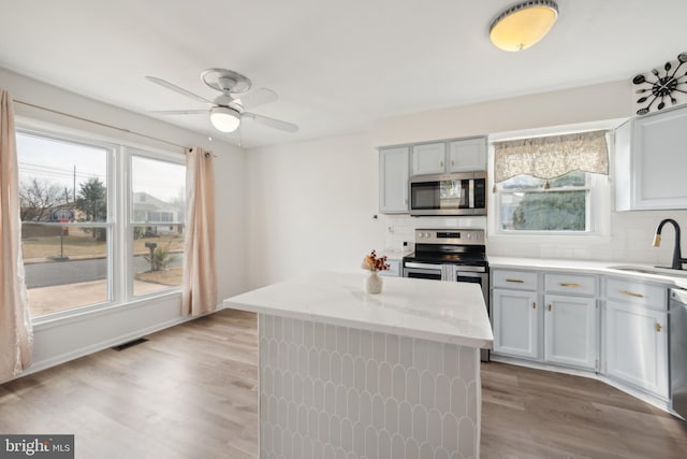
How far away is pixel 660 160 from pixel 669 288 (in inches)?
40.7

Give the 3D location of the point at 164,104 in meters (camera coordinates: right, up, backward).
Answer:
(-1.94, 1.35, -3.03)

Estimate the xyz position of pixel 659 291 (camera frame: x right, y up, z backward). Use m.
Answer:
(2.31, -0.45, -2.03)

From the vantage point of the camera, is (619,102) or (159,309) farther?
(159,309)

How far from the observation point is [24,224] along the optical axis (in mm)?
2492

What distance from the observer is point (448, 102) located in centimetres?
302

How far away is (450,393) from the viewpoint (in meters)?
1.12

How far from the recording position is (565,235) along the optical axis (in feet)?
9.71

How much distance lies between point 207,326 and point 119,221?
1.62 metres

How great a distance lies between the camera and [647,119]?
2.32m

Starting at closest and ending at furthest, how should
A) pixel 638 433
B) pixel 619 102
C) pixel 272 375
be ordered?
1. pixel 272 375
2. pixel 638 433
3. pixel 619 102

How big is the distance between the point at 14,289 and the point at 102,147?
1594mm

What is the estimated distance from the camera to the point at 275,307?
128 centimetres

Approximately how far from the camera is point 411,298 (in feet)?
4.76

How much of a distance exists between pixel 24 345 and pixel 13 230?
97 cm

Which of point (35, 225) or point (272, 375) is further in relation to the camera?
point (35, 225)

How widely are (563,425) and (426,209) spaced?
6.81 ft

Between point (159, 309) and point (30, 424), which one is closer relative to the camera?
point (30, 424)

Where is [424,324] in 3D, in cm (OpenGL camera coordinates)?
(32, -37, -109)

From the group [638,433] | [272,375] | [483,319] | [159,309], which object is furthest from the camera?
[159,309]

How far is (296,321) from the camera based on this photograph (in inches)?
55.0

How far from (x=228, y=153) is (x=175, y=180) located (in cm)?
98

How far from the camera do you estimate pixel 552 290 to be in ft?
8.19
